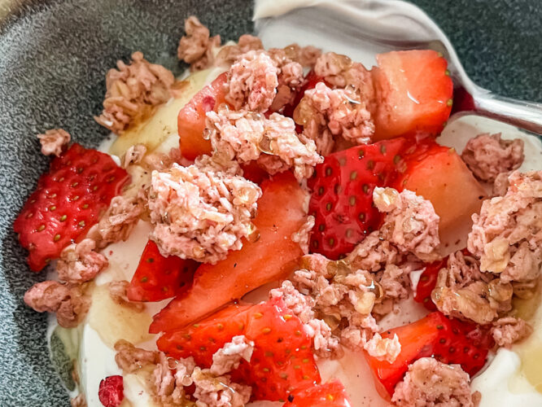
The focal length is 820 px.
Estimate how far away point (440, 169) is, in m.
0.16
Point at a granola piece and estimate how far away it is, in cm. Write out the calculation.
Location: (201, 210)
Endpoints: (150, 220), (260, 196)
Size in the image = sqrt((260 - 150)^2 + (220 - 196)^2) = 113 px
True size ≈ 2.0 cm
Distance = focal length * true size / size in the image = 820 * 2.0 / 113 = 14.5 cm
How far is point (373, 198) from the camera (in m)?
0.15
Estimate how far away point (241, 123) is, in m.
0.15
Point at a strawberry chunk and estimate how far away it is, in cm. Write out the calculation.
Location: (268, 353)
Endpoints: (164, 334), (314, 361)
Size in the image = sqrt((314 - 164)^2 + (361 - 334)^2) = 152 px
True size ≈ 2.7 cm
Distance = focal length * true size / size in the image = 820 * 2.7 / 152 = 14.6 cm
